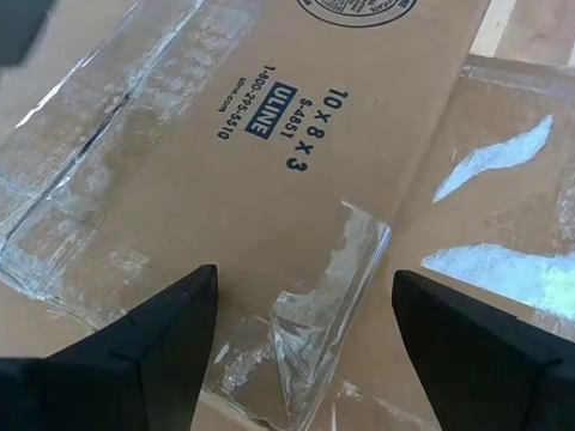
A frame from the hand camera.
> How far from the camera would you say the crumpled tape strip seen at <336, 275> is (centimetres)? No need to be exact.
11
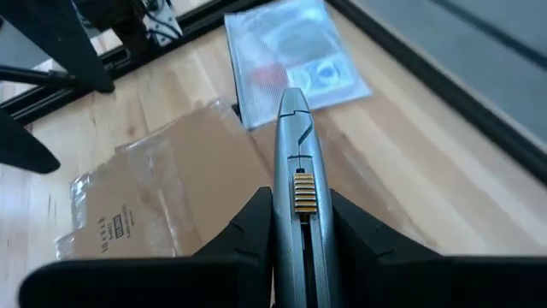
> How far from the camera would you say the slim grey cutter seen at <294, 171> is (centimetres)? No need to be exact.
9
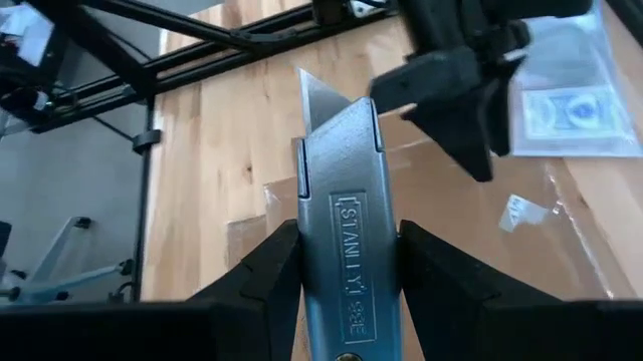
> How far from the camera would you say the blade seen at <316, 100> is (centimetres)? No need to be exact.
11
